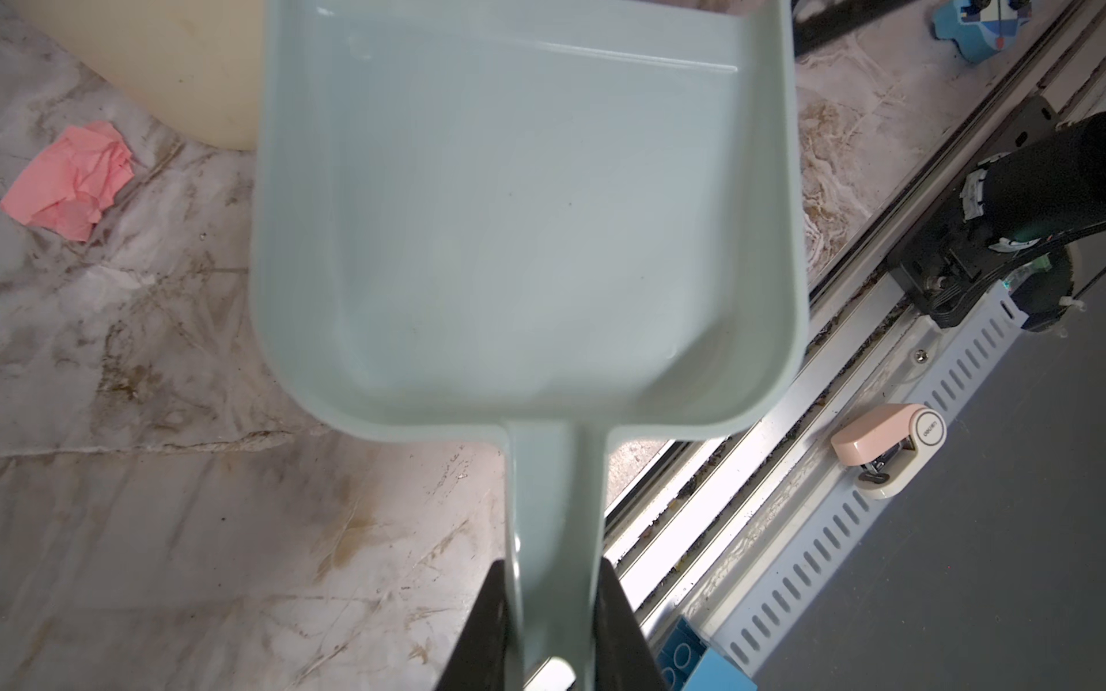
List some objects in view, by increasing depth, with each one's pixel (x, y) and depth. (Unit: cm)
- beige round container: [194, 65]; 17.0 cm
- pink stapler: [890, 444]; 25.3 cm

